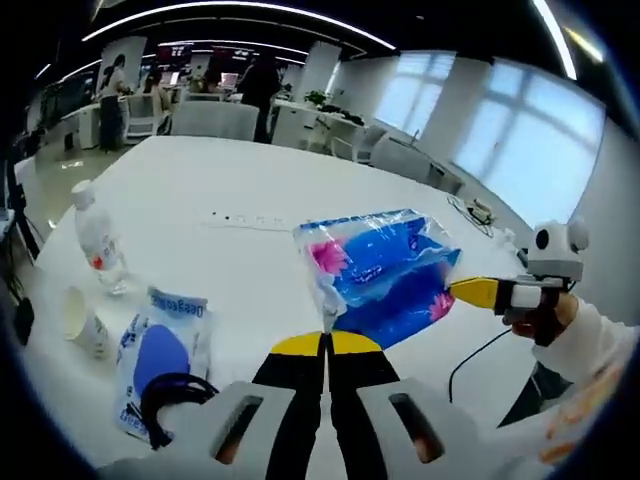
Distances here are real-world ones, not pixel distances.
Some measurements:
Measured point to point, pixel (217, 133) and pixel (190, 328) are 37.6 inches apart.
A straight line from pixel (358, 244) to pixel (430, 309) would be 3.4 inches long.
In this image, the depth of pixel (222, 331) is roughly 9.6 inches.
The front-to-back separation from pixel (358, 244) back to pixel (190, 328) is 2.1 inches.
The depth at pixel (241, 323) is 10.4 inches.
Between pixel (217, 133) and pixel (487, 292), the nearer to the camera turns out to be pixel (487, 292).
